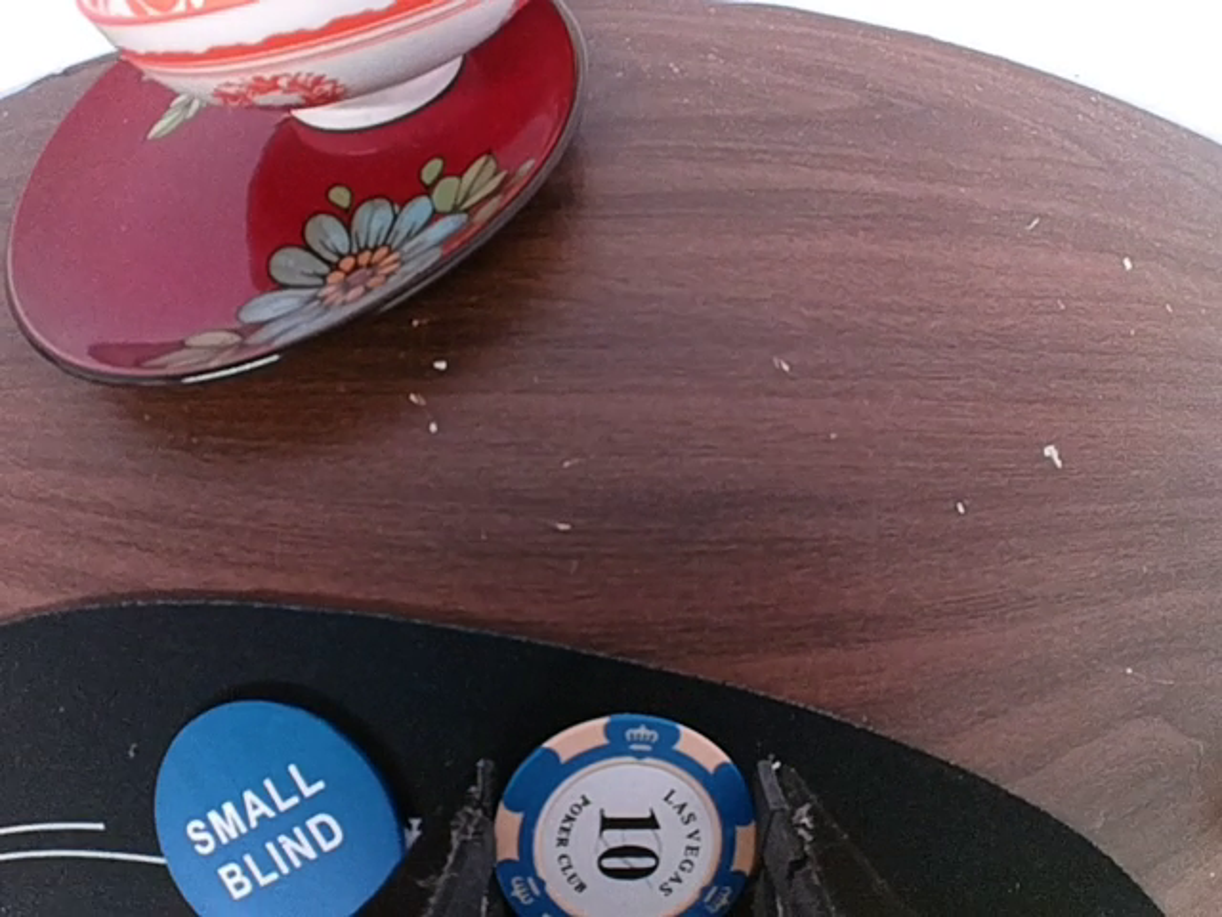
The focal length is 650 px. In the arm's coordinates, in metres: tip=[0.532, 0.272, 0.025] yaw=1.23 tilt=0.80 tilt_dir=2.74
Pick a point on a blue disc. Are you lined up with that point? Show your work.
Blue disc: at (625, 816)
Spot straight below the gripper: (631, 801)
Error right in the picture ≈ -0.002 m
Error up in the picture ≈ -0.002 m
Picture right, in the arm's axes = (cos(yaw), sin(yaw)) = (cos(1.23), sin(1.23)) = (0.334, 0.942)
Picture up, in the arm's axes = (-sin(yaw), cos(yaw)) = (-0.942, 0.334)
Move = error right · picture right + error up · picture up = -0.002 · (0.334, 0.942) + (-0.002) · (-0.942, 0.334) = (0.001, -0.003) m
New position = tip + move = (0.532, 0.272) + (0.001, -0.003) = (0.533, 0.269) m
Distance to move = √(0.001² + (-0.003)²) = 0.003 m
Lined up (within 0.02 m)? 0.003 < 0.02, so yes
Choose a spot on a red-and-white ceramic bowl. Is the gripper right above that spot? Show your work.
Red-and-white ceramic bowl: at (354, 65)
Spot straight below the gripper: (631, 801)
Error right in the picture ≈ -0.049 m
Error up in the picture ≈ 0.114 m
Picture right, in the arm's axes = (cos(yaw), sin(yaw)) = (cos(1.23), sin(1.23)) = (0.334, 0.942)
Picture up, in the arm's axes = (-sin(yaw), cos(yaw)) = (-0.942, 0.334)
Move = error right · picture right + error up · picture up = -0.049 · (0.334, 0.942) + 0.114 · (-0.942, 0.334) = (-0.124, -0.008) m
New position = tip + move = (0.532, 0.272) + (-0.124, -0.008) = (0.408, 0.264) m
Distance to move = √((-0.124)² + (-0.008)²) = 0.124 m
Lined up (within 0.02 m)? 0.124 ≥ 0.02, so no
